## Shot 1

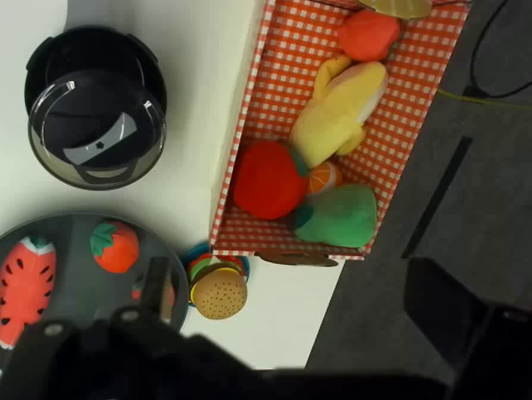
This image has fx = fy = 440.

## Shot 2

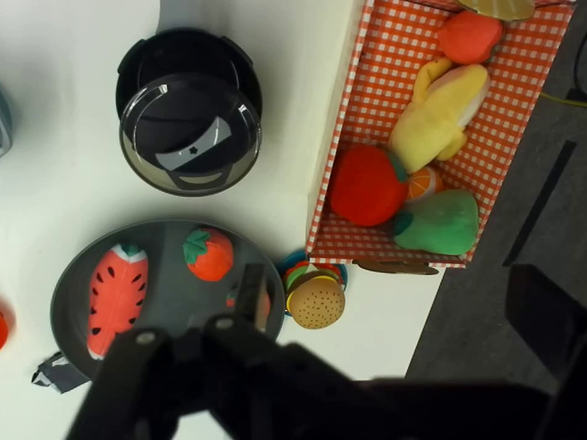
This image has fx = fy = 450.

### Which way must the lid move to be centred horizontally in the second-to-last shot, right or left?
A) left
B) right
B) right

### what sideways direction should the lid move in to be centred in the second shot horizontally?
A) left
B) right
B) right

